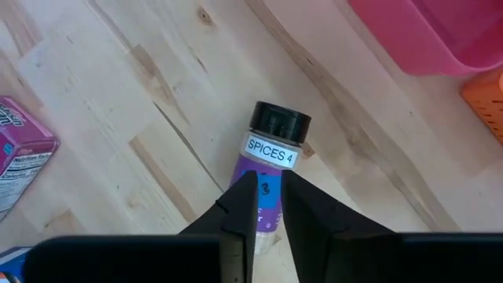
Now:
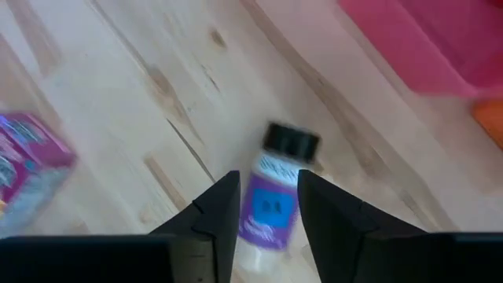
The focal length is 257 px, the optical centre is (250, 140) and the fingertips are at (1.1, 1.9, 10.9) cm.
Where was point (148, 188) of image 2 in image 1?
[134, 171]
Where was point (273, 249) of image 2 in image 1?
[262, 231]
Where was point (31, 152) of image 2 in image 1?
[8, 134]
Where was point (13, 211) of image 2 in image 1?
out of view
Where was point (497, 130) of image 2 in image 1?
[485, 108]
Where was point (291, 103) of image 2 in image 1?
[281, 83]
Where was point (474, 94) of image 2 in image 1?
[465, 74]
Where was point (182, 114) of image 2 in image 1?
[169, 95]
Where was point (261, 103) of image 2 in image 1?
[250, 83]
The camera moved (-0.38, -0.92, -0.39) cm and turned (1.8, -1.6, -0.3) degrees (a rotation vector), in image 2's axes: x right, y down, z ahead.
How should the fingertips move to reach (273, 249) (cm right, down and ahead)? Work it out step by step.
Match in image 1: (262, 231)
Lens distortion: small
With the camera's turn undone = (262, 231) rotated by (-1.8, 1.6, 0.3) degrees = (269, 240)
Shift in y = 240 − 249 = -9 px, too small to triangulate
Depth by eye ≈ 18.6 cm
Right of the camera = (x − centre x) × depth / focal length = (273 − 250) × 18.6 / 257 = 1.7 cm
Down from the camera = (y − centre y) × depth / focal length = (249 − 140) × 18.6 / 257 = 7.9 cm
Offset = (right, down, depth) − fingertips = (1.7, 7.9, 18.6) − (1.1, 1.9, 10.9) = (0.6, 6.0, 7.7) cm
Between the fingers? no
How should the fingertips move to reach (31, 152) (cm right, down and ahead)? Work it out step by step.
Match in image 1: (8, 134)
Lens distortion: small
With the camera's turn undone = (8, 134) rotated by (-1.8, 1.6, 0.3) degrees = (21, 141)
Shift in y = 141 − 152 = -11 px
Pixels from centre = 141 − 140 = 1 px
Depth = (focal length × move down − pixels from centre × move ahead) / shift = (257 × (-0.92) − 1 × (-0.39)) / (-11) = (-236.44 − (-0.39)) / (-11) = -236.05 / (-11) = 21.5 cm
Right of the camera ≈ -18.6 cm
Down from the camera ≈ 1.0 cm
Offset = (right, down, depth) − fingertips = (-18.6, 1.0, 21.5) − (1.1, 1.9, 10.9) = (-19.7, -0.9, 10.6) cm
Between the fingers? no
